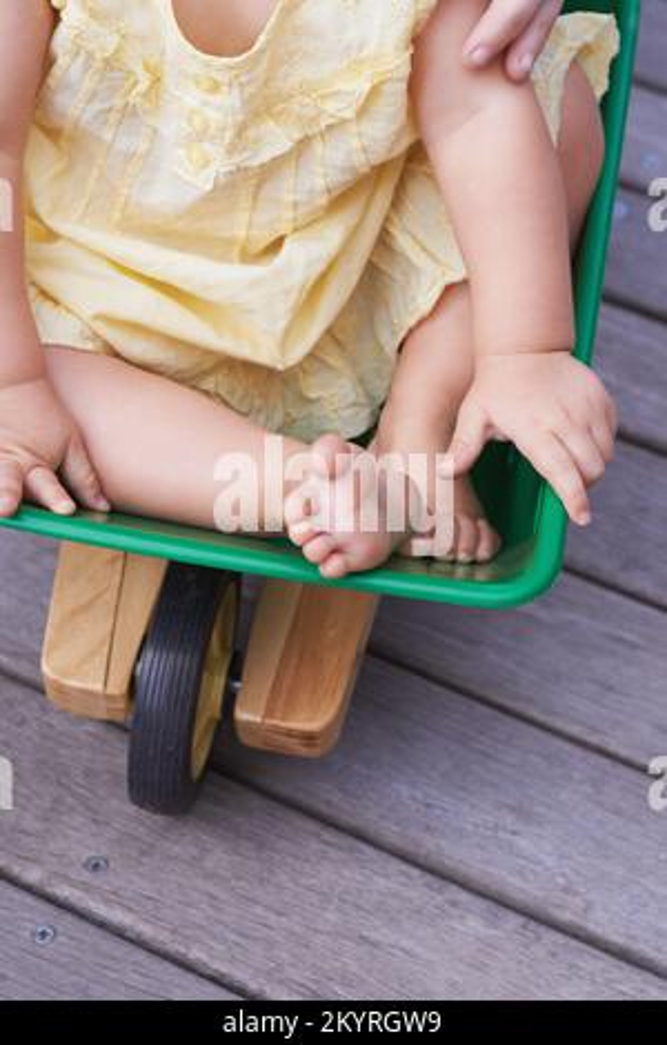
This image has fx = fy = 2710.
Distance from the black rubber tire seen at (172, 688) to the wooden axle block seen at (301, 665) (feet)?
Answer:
My estimate is 0.3 ft.
